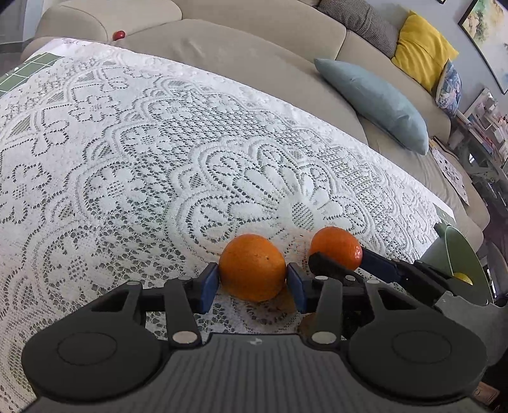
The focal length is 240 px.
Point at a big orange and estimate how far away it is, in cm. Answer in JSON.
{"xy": [251, 264], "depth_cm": 13.7}
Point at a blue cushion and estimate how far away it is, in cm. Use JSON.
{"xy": [371, 95], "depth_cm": 58.7}
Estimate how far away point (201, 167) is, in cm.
22.4
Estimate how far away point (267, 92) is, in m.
0.43
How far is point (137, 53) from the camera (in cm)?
34.0
